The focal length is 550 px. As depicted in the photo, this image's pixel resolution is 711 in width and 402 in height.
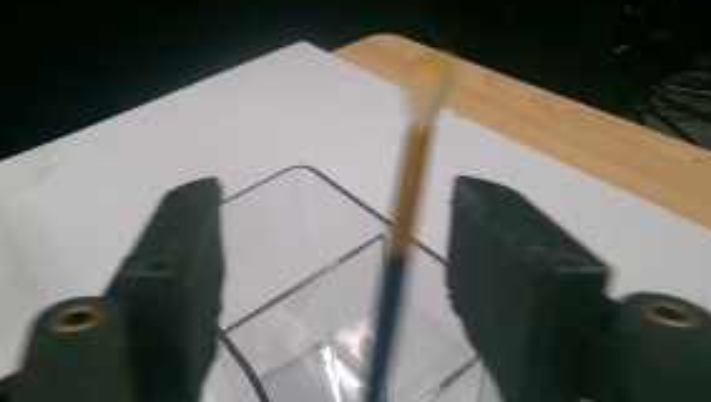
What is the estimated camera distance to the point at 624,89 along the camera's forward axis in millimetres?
1569

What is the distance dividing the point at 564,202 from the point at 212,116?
263mm

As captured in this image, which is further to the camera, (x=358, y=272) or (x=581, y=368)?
(x=358, y=272)

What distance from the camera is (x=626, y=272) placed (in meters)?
0.29

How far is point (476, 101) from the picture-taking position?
458 mm

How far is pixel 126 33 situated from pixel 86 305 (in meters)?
0.92

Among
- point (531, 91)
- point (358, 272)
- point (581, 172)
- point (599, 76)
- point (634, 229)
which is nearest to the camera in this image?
point (358, 272)

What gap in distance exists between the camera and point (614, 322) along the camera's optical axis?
7.2 centimetres

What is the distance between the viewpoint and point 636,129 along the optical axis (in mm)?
416

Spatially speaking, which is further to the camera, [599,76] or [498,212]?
[599,76]

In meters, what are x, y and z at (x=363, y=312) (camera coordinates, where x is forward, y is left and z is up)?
(0.184, -0.002, -0.037)

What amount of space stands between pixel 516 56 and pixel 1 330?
1.51 m

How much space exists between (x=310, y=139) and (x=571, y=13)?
1252 mm

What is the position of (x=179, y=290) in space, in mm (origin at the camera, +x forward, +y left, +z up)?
(66, 22, -11)

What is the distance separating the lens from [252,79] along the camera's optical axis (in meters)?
0.48

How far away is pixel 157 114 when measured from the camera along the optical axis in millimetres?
438

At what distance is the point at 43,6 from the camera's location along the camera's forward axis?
757 mm

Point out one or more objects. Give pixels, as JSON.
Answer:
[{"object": "brush", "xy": [403, 224]}]
